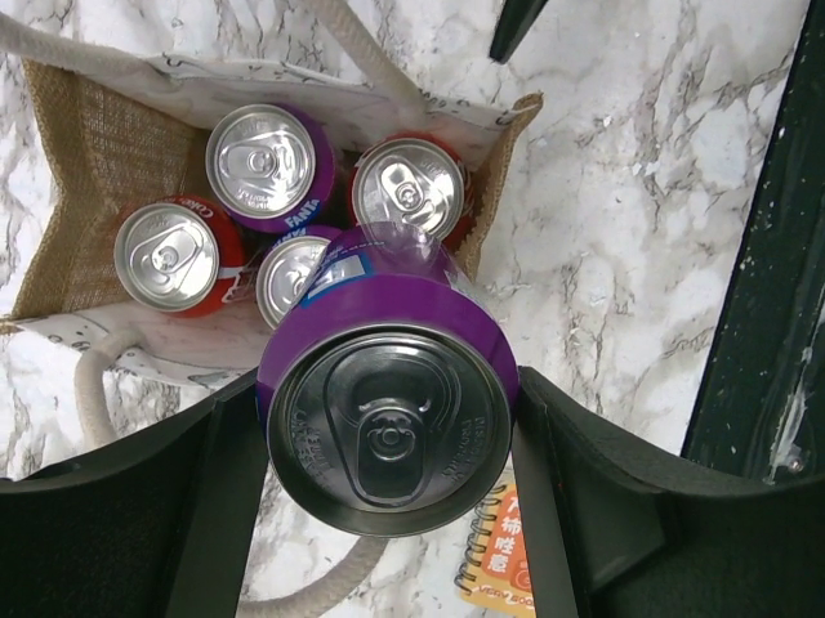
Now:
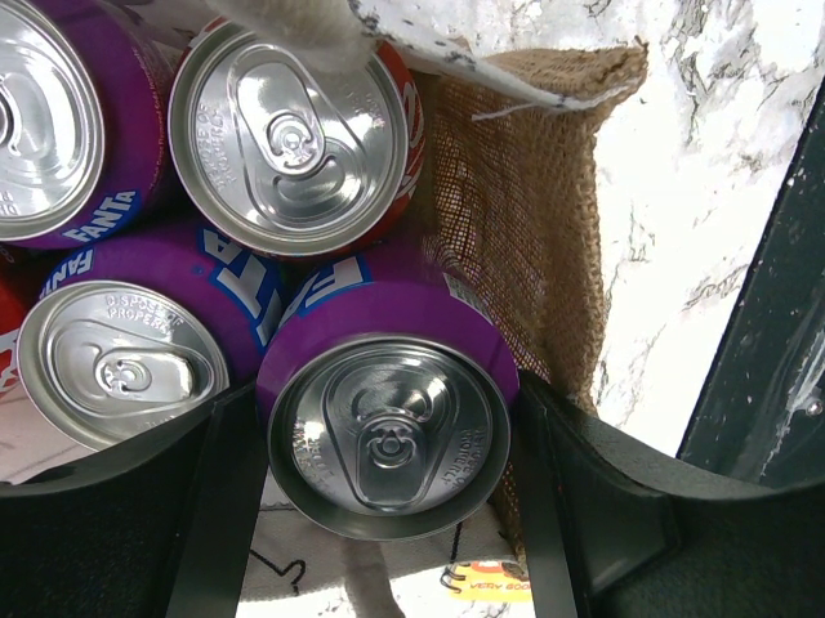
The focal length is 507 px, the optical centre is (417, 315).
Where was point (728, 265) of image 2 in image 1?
[698, 326]
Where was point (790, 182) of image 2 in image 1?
[742, 266]
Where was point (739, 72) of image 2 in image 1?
[688, 186]
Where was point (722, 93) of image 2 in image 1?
[677, 199]
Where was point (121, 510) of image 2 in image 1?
on the gripper
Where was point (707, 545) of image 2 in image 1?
on the gripper
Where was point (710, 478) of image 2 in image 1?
on the gripper
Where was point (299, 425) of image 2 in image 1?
moved
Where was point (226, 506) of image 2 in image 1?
on the gripper
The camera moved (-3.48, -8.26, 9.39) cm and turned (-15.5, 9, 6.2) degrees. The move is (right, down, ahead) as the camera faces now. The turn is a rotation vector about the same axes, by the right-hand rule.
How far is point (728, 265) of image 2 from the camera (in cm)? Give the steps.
Same point in image 1: (698, 326)
Lens distortion: small
Corrected for the turn = (698, 326) rotated by (15.5, -9, -6.2) degrees = (602, 165)
Parallax in x = 602 − 728 = -126 px
Pixels from centre = 602 − 417 = 185 px
Depth = (focal length × move right − pixels from centre × move ahead) / parallax = (507 × (-3.48) − 185 × 9.39) / (-126) = (-1764.36 − 1737.15) / (-126) = -3501.51 / (-126) = 27.8 cm
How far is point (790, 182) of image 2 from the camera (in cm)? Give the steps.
Same point in image 1: (742, 266)
Lens distortion: small
Corrected for the turn = (742, 266) rotated by (15.5, -9, -6.2) degrees = (643, 99)
Parallax in x = 643 − 790 = -147 px
Pixels from centre = 643 − 417 = 226 px
Depth = (focal length × move right − pixels from centre × move ahead) / parallax = (507 × (-3.48) − 226 × 9.39) / (-147) = (-1764.36 − 2122.14) / (-147) = -3886.5 / (-147) = 26.4 cm
